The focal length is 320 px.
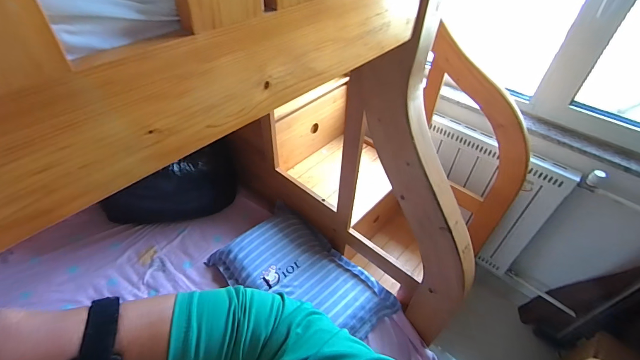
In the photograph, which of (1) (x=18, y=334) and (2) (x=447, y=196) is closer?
(1) (x=18, y=334)

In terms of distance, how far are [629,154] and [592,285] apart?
504mm

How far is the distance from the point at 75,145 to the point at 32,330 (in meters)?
0.138

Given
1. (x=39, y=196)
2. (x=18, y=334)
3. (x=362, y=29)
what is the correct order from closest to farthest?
1. (x=18, y=334)
2. (x=39, y=196)
3. (x=362, y=29)

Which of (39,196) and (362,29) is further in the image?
(362,29)

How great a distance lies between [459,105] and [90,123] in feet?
4.329

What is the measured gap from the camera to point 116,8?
0.245m

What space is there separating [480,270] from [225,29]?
1.625 meters

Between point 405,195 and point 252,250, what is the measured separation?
637mm

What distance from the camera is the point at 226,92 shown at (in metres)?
0.336

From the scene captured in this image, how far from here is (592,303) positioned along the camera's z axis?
48.26 inches

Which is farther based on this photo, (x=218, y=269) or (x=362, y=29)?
(x=218, y=269)

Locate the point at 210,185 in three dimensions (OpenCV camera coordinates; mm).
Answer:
(-477, 24, 1409)

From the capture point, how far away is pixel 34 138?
23.1 centimetres

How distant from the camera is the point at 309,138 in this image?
1379 millimetres

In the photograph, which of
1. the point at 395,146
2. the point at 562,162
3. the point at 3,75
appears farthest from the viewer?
the point at 562,162

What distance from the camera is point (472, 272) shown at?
0.841 m

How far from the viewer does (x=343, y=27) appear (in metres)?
0.419

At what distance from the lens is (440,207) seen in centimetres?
75.2

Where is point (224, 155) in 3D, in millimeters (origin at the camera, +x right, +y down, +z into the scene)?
(-418, -108, 1409)

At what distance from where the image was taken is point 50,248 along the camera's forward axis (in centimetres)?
131.3

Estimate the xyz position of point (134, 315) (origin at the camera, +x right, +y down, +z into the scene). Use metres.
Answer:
(-0.153, 0.112, 0.266)

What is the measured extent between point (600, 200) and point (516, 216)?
0.971ft
